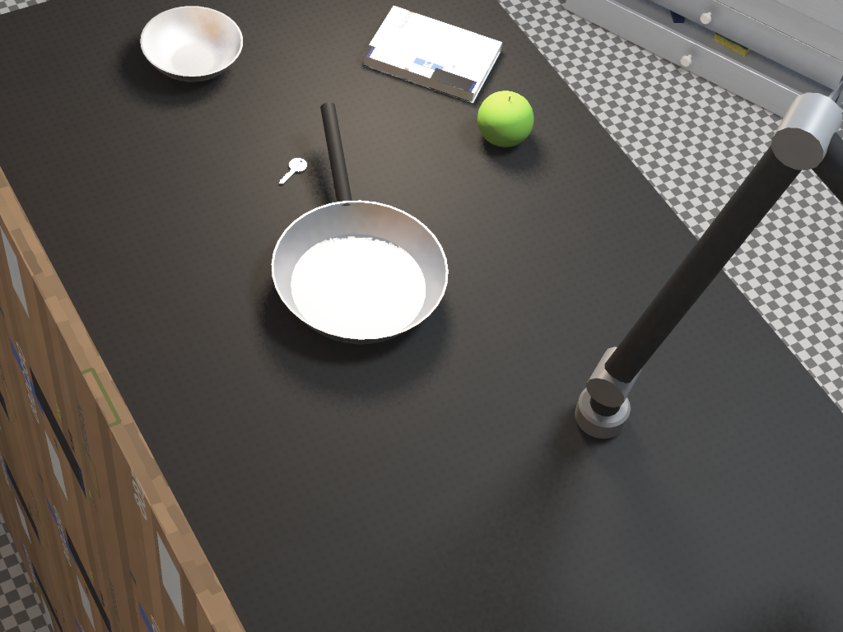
### The key at <294, 169> is how far from the camera? Roughly is fine.
~7 ft

### How far do you reckon the surface at <342, 248> is from the surface at <523, 23>? Roughly is fine.
~6 ft

### How far off is the pan at <357, 262> from whoever took this picture? Roughly is fine.
~7 ft

### So how far away from us is the bowl at <191, 43> in this picture? Roughly is fine.
~7 ft

